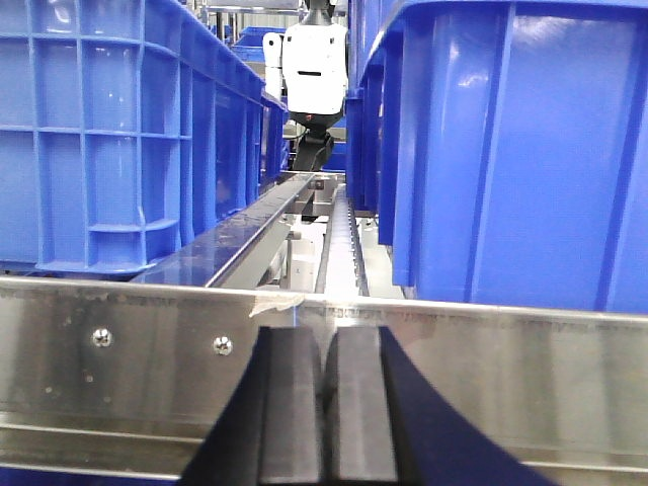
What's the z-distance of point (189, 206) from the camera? approximately 14.1 inches
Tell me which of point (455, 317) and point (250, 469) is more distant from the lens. point (455, 317)
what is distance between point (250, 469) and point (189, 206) approximately 12.0 inches
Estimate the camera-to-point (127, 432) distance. approximately 9.3 inches
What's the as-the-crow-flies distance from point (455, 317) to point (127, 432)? approximately 6.5 inches
